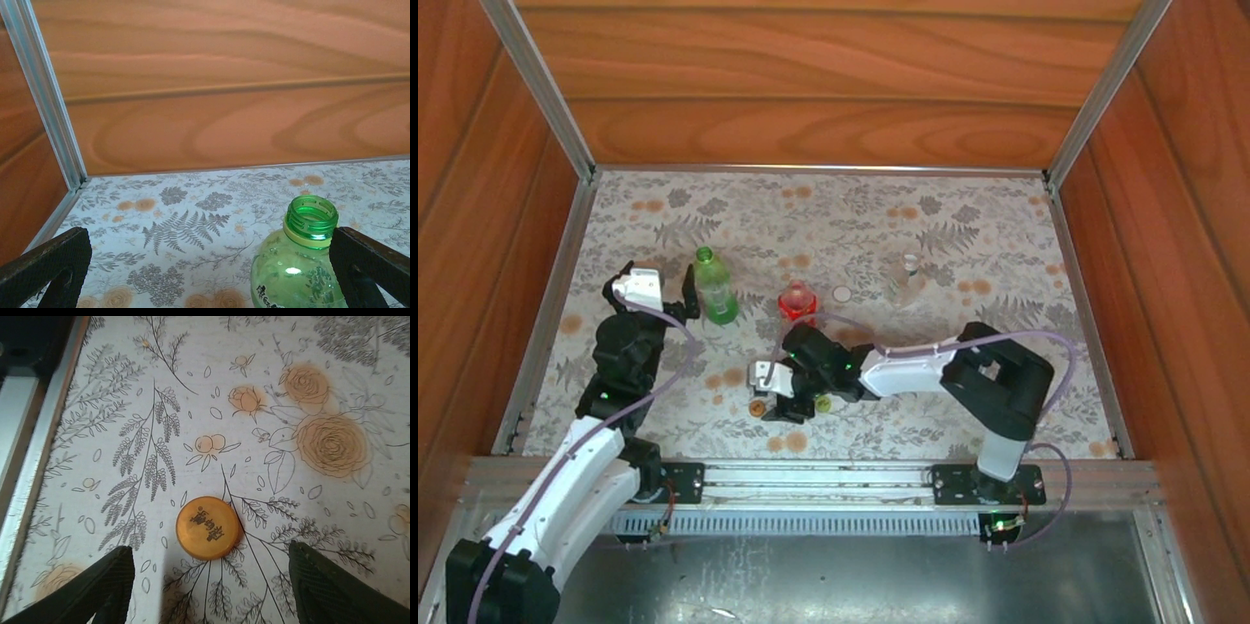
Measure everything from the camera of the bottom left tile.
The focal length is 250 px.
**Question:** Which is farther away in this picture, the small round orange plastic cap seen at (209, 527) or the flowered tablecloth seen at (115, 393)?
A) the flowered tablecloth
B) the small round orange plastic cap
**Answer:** A

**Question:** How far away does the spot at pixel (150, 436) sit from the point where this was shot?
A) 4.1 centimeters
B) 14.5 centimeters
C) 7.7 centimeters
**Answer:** B

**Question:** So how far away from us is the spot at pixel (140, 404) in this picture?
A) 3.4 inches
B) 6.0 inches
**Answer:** B

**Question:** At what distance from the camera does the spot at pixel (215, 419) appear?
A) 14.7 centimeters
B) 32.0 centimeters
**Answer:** A

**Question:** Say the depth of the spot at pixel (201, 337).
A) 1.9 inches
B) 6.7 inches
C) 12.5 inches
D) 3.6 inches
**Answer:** B

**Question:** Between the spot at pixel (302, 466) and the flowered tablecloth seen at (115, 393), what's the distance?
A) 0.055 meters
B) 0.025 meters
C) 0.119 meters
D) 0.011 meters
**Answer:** C

